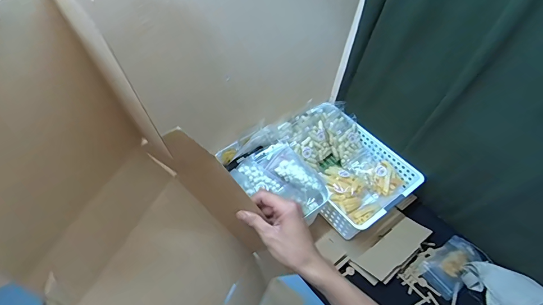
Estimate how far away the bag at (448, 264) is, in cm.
82.1
